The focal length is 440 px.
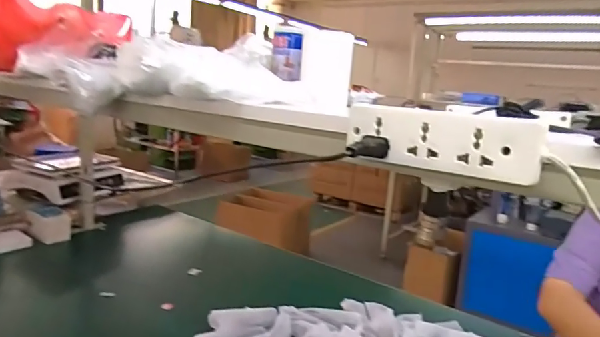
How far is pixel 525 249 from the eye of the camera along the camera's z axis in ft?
7.516

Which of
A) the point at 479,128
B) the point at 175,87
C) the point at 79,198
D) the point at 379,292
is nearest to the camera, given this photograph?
the point at 479,128

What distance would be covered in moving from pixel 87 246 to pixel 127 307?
26.7 centimetres

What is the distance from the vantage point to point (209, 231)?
177.0cm

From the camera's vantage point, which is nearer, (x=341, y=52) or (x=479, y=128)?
(x=479, y=128)

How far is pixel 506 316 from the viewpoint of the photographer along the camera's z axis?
223.4cm

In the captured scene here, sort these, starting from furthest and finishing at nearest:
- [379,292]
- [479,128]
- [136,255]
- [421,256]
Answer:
1. [421,256]
2. [379,292]
3. [136,255]
4. [479,128]

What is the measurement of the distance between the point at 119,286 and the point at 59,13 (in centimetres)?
92.9

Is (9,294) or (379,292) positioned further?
(379,292)

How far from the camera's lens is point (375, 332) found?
88.6cm

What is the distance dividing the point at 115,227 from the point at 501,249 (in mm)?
1923

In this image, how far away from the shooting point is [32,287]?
1.295m

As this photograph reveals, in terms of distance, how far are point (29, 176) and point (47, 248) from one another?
0.253 m

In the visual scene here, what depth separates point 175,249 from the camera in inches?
66.72

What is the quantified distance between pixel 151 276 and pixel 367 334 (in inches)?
38.95

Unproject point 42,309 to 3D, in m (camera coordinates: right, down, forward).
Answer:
(-0.769, 0.421, 1.318)

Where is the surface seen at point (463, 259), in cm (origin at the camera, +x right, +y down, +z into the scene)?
(89.8, 50.1, 243.3)

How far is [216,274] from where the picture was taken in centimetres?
178.3

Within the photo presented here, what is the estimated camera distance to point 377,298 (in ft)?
5.827

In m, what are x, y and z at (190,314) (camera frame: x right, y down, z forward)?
(-0.424, 0.566, 1.707)

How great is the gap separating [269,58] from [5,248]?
1017mm

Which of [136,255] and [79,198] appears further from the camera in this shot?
[136,255]

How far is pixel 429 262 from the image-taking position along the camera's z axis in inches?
98.77
